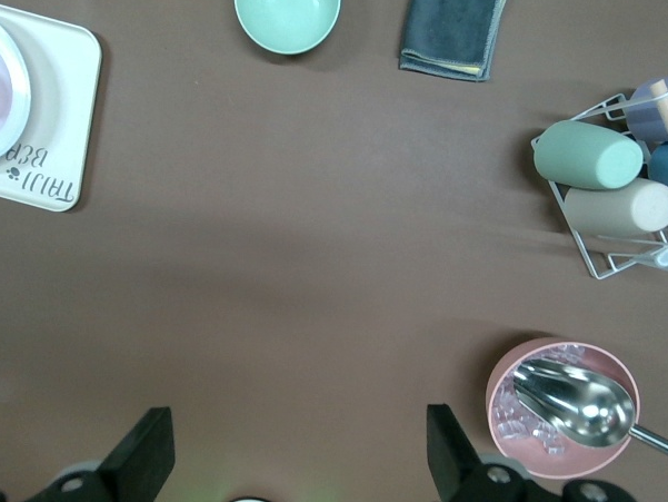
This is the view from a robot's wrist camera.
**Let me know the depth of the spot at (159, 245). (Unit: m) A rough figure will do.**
Roughly 0.65 meters from the viewpoint.

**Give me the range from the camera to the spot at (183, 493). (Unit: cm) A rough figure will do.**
Looks like 71 centimeters.

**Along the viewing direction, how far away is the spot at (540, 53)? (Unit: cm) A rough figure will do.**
58 centimeters, roughly.

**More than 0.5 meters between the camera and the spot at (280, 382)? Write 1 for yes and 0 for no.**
1

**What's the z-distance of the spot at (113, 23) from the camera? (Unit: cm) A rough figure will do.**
I'd estimate 60 centimeters.

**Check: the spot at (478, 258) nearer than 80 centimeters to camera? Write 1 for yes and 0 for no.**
1

